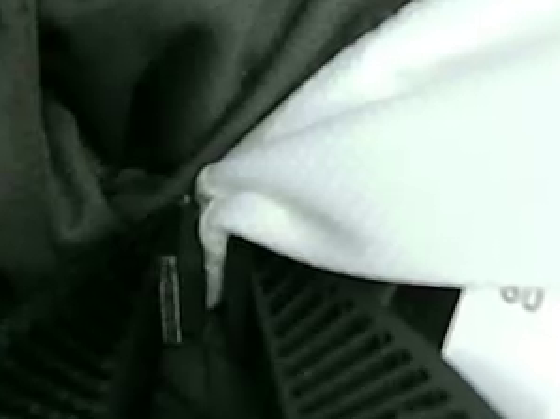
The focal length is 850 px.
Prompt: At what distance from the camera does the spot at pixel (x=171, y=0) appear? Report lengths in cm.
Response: Approx. 11.0 cm

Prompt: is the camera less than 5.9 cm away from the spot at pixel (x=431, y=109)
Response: No

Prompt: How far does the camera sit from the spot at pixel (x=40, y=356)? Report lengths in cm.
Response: Approx. 9.8 cm

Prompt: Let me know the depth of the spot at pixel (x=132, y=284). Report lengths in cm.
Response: Approx. 11.2 cm

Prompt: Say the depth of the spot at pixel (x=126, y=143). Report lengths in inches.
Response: Approx. 4.7 in

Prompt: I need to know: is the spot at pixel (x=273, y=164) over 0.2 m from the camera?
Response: No

